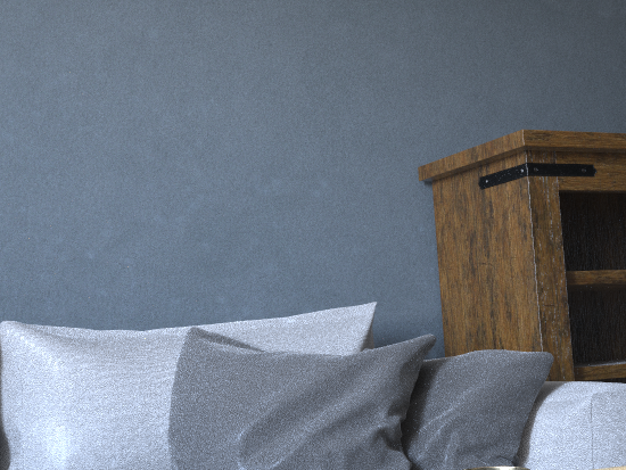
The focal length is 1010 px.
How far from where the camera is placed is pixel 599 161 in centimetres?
251

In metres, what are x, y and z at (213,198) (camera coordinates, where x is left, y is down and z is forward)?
(0.25, -0.09, 2.51)

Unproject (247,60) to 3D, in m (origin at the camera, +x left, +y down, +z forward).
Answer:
(0.17, -0.44, 2.60)

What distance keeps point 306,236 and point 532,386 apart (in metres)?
0.86

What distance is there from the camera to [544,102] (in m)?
3.01

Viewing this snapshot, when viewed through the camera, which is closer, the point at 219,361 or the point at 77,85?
the point at 219,361

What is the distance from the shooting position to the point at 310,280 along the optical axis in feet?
8.51

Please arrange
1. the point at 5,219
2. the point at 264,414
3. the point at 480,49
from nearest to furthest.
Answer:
the point at 264,414
the point at 5,219
the point at 480,49

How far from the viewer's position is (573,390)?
6.33 feet

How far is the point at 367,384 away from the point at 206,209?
824 mm

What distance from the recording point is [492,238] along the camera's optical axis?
2529 millimetres

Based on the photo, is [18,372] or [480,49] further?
[480,49]

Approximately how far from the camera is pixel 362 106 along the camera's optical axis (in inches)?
108

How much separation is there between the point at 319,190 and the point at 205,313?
0.45 meters

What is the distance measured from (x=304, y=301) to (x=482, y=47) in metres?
0.93

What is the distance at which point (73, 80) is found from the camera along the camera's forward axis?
7.83 feet

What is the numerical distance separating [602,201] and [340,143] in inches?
33.1

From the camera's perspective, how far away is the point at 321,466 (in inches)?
69.2

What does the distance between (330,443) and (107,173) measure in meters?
0.96

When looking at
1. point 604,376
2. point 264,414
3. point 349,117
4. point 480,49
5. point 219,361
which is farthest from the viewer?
point 480,49

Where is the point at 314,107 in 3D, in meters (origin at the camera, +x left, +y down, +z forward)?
(0.00, -0.33, 2.67)

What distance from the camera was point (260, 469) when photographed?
5.79 ft

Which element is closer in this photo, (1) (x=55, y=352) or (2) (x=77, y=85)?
(1) (x=55, y=352)
